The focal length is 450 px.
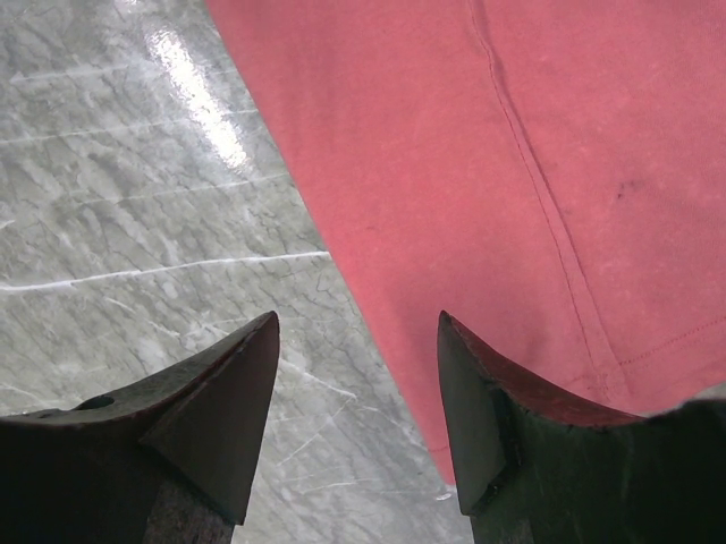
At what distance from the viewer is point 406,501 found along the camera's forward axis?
0.267 metres

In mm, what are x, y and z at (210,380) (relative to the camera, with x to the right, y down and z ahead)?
(-33, 22, 90)

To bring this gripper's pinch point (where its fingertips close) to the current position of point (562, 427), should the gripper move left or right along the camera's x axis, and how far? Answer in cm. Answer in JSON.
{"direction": "right", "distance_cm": 2.9}

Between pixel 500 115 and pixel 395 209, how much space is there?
6.6 cm

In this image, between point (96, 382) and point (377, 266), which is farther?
point (96, 382)

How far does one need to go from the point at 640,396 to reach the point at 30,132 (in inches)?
13.81

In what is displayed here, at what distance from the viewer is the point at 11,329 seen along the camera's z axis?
0.260 metres

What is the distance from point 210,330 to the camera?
24.9 cm

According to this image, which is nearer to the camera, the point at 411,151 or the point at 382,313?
the point at 411,151

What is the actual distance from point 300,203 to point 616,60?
161 millimetres

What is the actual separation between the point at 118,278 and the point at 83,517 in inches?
8.62

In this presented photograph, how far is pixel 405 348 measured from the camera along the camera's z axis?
240mm

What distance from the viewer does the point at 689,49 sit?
0.641 ft

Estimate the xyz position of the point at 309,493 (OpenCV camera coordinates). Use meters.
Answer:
(-0.039, 0.137, 0.271)

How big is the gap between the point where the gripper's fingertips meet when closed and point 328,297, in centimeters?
9.2

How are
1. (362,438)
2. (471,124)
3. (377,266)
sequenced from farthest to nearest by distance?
(362,438)
(377,266)
(471,124)

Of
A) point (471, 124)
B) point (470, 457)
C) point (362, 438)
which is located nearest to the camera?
point (470, 457)

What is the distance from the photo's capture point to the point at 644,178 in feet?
0.690

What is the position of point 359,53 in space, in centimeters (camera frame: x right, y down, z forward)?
(-0.6, -10.0, 20.7)

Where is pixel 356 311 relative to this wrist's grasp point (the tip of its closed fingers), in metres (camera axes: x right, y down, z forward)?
(-0.003, 0.004, 0.090)

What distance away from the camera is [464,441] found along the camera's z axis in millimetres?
103

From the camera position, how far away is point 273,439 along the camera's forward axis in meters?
0.263

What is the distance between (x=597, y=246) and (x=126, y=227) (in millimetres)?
244

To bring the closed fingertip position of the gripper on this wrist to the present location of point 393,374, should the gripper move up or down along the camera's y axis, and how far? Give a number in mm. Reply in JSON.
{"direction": "down", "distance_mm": 39}

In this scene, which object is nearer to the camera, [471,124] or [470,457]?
[470,457]

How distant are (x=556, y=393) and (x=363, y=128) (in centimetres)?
16.4

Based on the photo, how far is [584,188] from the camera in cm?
21.4
